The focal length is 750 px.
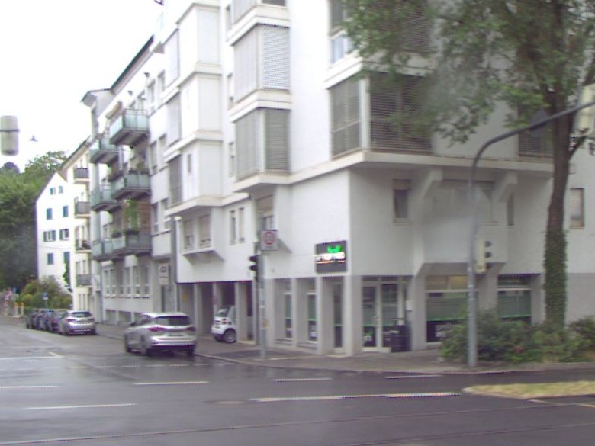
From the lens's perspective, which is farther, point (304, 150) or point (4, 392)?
point (304, 150)

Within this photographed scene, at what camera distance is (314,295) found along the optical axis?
79.0ft

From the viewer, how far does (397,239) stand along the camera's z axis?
22969 mm

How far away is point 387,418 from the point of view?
9051 mm

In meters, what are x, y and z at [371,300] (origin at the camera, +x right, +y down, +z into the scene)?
(2.41, 2.39, 24.10)

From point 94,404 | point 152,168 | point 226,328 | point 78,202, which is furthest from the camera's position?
point 78,202

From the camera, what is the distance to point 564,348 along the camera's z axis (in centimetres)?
1974

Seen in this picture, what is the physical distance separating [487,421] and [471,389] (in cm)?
347

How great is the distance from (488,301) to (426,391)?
42.4 ft

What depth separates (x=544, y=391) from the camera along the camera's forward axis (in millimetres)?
12107

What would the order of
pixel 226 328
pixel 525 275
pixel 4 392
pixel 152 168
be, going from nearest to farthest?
pixel 4 392 < pixel 525 275 < pixel 226 328 < pixel 152 168

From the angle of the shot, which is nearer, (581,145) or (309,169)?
(309,169)

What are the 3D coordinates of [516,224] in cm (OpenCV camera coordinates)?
(727, 7, 2505)

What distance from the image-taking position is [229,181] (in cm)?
2748

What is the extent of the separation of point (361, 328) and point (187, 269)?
14.8 m

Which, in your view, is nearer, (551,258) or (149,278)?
(551,258)

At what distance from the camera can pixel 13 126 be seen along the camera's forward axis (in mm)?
19911

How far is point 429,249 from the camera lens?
2289 centimetres

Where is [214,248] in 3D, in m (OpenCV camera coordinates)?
(-3.51, 1.04, 32.13)

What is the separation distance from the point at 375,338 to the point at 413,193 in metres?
4.65

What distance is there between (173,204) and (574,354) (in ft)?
65.6

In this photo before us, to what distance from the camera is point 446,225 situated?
2321 centimetres

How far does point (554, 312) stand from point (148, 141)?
28.5 m
